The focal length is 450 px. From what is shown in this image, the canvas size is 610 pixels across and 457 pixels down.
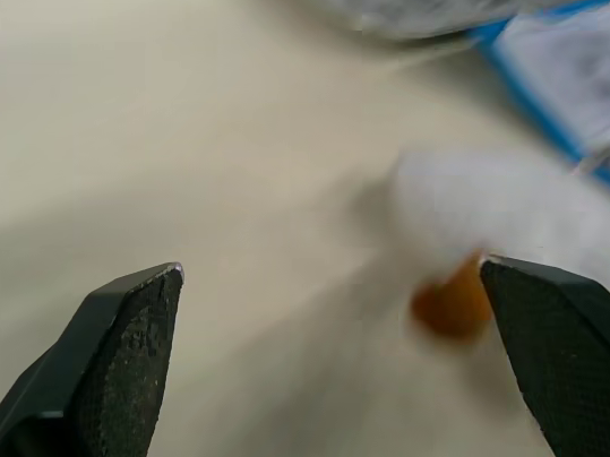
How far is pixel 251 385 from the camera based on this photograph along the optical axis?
108mm

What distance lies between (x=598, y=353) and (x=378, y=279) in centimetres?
6.9

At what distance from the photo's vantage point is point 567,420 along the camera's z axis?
7.1cm

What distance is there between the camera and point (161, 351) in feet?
0.276

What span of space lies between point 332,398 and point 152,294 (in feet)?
0.179

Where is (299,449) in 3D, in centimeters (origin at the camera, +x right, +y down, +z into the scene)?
(-0.1, 5.0, 10.0)

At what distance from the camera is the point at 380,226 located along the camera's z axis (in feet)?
0.466

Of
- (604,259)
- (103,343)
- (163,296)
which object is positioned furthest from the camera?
(604,259)

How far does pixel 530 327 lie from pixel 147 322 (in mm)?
71

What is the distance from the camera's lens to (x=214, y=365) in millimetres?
108

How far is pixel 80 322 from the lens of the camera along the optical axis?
0.066 metres

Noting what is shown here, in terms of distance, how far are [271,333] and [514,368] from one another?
0.193ft

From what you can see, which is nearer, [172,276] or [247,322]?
[172,276]

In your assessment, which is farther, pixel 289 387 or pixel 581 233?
pixel 581 233

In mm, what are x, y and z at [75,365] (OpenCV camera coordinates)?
(-31, 19, 59)

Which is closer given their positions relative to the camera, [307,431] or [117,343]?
[117,343]

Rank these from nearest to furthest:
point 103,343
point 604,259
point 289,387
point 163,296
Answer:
point 103,343 → point 163,296 → point 289,387 → point 604,259

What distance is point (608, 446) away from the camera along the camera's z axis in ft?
0.206

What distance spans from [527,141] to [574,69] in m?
0.082

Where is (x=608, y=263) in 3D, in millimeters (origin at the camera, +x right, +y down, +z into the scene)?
(94, 11, 137)

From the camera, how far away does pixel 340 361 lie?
0.381ft

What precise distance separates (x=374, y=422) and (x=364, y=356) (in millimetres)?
16

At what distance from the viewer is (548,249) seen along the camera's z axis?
0.132 metres
